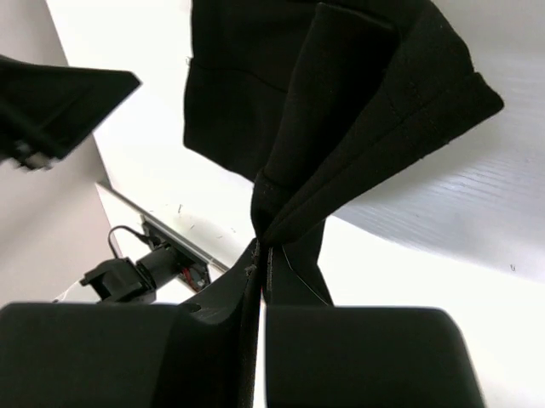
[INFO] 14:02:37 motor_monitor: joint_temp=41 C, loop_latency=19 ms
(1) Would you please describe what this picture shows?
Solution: A dark gripper is at a bunched piece of black fabric on a white surface, with other dark equipment visible at the left.
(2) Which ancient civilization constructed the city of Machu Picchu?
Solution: The Inca civilization
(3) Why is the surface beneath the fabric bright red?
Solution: The surface beneath the fabric is not red; it is white.
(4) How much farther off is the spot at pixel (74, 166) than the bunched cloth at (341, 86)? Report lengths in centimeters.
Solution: 55.3
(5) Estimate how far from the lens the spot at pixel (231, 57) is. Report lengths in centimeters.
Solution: 29.3
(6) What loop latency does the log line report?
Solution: 19 ms
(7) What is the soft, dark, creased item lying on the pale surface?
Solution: A piece of black fabric
